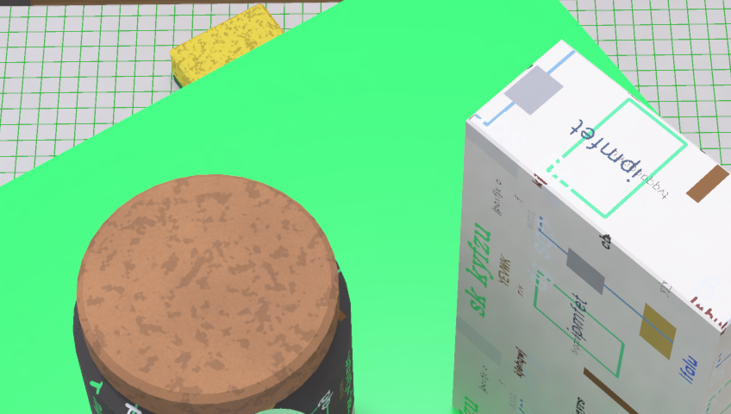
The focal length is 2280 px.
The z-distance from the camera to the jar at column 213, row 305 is 619 mm.
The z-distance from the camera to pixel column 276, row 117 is 819 mm.
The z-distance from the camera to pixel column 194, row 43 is 1234 mm.
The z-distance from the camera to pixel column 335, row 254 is 790 mm.
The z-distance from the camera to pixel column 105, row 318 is 618 mm.
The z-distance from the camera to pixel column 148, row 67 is 1261 mm.
